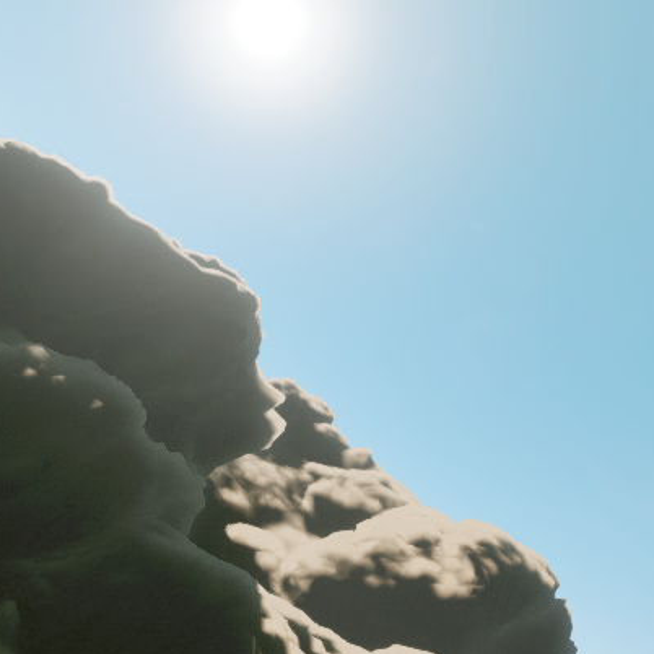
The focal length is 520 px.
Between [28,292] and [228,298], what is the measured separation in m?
20.0

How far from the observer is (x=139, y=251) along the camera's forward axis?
50432 millimetres

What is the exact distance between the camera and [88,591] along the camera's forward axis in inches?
1214

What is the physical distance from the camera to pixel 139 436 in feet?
111

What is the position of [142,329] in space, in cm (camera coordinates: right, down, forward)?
(-1776, 15, 4887)

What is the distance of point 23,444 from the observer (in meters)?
28.7

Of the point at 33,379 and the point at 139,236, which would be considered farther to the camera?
the point at 139,236

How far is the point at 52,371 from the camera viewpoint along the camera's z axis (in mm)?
30173

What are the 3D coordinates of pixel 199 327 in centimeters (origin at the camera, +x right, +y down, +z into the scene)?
(-1348, -1, 5370)

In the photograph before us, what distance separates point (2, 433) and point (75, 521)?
21.1ft

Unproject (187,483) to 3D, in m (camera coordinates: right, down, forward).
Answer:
(-11.30, 12.50, 42.01)

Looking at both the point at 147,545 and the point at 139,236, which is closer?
the point at 147,545

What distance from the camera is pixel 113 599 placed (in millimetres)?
30278

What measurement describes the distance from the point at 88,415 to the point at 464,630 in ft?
246

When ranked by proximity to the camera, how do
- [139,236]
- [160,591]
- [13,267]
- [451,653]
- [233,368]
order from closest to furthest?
1. [160,591]
2. [13,267]
3. [139,236]
4. [233,368]
5. [451,653]

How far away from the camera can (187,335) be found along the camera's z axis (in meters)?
53.4

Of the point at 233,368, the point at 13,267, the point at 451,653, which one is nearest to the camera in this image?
the point at 13,267

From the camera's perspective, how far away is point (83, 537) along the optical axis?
2984 cm

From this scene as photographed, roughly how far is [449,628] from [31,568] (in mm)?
70256

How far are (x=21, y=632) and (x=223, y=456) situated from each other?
134 ft

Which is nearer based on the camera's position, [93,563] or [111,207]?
[93,563]

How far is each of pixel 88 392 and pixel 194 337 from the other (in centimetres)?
2253

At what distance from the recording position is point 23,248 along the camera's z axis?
4673 centimetres
